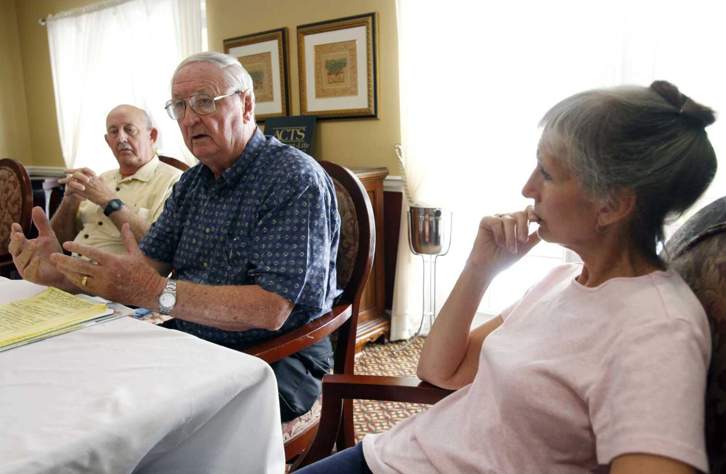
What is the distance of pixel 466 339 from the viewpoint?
113cm

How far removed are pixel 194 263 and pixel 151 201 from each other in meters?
1.03

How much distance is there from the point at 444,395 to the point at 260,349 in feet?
1.36

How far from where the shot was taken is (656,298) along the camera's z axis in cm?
74

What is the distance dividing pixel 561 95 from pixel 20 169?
8.69 feet

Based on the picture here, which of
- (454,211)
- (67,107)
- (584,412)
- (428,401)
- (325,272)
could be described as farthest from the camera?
(67,107)

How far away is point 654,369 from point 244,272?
3.47 feet

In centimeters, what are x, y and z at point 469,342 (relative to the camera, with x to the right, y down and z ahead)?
(23, 23, 115)

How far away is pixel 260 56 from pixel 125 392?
341 centimetres

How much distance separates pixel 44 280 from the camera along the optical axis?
1.47m

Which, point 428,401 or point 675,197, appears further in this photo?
point 428,401

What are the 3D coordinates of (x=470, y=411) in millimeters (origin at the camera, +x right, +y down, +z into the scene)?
(189, 308, 953)

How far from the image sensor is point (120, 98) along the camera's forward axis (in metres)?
4.74

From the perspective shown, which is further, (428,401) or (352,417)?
(352,417)

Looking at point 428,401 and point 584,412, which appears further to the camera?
point 428,401

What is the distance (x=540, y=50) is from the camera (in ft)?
8.78

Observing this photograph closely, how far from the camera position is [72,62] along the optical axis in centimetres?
501

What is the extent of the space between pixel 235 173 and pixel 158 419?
87cm

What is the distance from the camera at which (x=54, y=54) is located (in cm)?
515

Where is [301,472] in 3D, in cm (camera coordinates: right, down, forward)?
(-11, 44, 100)

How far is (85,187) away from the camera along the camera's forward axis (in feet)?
7.36

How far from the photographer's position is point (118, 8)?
4538mm

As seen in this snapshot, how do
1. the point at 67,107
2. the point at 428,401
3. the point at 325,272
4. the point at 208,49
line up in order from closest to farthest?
the point at 428,401 < the point at 325,272 < the point at 208,49 < the point at 67,107
